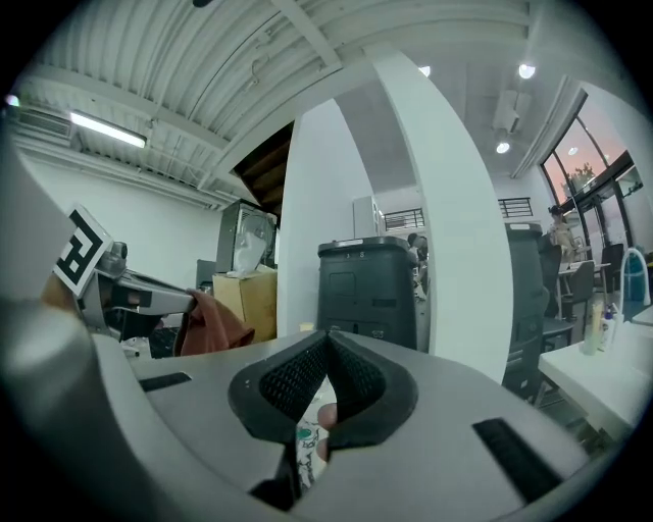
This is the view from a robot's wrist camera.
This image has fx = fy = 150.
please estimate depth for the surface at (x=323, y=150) approximately 149.0 centimeters
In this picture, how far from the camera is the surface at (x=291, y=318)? approximately 92.4 centimeters
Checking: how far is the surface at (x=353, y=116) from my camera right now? approximately 290.5 centimeters
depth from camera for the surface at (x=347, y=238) approximately 179.7 centimeters
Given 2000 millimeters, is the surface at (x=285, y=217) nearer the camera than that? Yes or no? yes
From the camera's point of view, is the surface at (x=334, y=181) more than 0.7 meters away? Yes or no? yes
